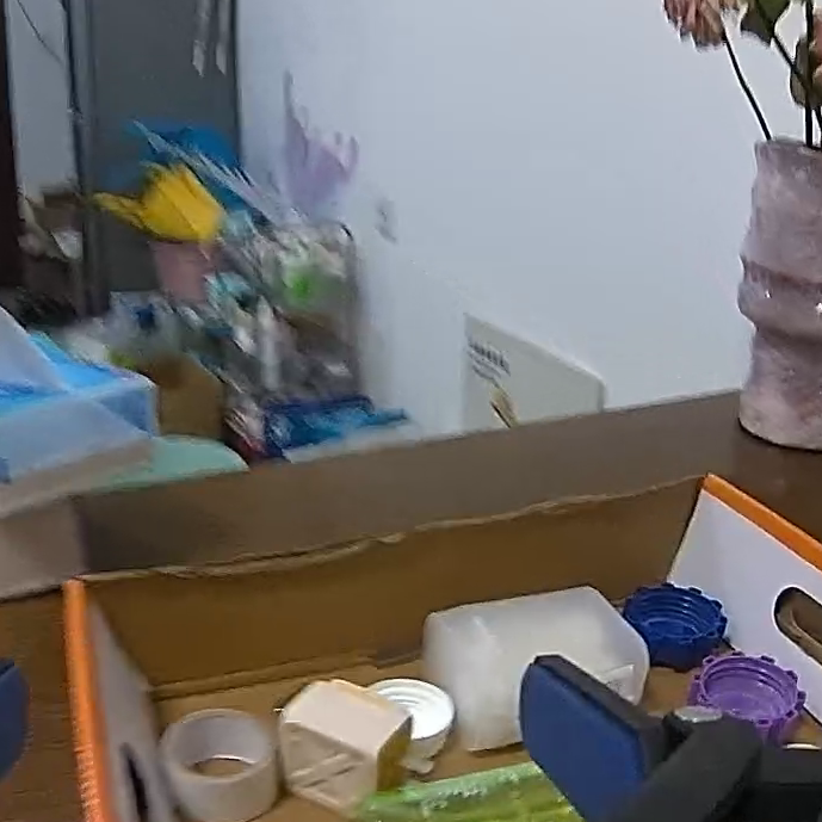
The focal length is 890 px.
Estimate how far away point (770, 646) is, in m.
0.38
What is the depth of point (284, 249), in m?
2.03
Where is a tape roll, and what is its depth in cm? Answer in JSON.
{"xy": [217, 767], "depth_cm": 34.0}
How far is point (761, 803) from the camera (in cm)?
8.3
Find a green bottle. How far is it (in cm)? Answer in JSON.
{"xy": [468, 815], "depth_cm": 28.9}
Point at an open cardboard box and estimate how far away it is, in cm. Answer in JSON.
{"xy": [406, 548], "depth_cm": 39.7}
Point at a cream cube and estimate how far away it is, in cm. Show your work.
Position in the image: (342, 743)
Endpoints: (280, 718), (404, 773)
Size in pixels = √((404 - 280)² + (773 - 718)²) = 136 px
Actual size ≈ 5.1 cm
Depth = focal length × actual size / size in pixels = 890 × 5.1 / 136 = 33.4 cm
